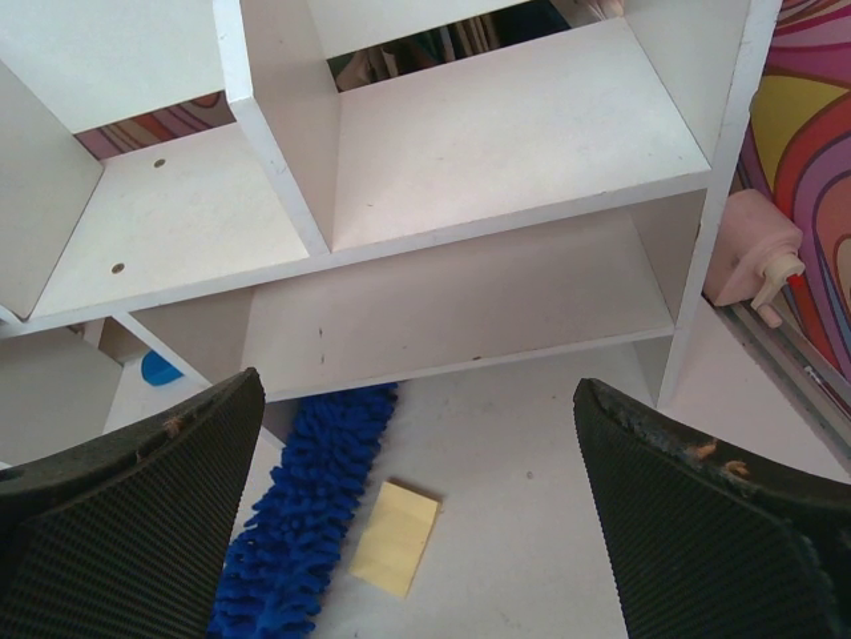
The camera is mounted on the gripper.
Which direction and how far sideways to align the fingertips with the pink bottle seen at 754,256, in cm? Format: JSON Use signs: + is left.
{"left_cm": -26.5}
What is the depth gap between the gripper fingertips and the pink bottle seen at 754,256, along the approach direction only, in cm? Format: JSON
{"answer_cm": 23.1}
